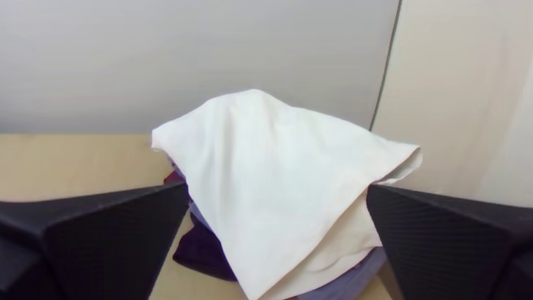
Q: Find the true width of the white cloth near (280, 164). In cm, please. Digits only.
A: 20.4
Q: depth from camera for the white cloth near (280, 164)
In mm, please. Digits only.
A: 304
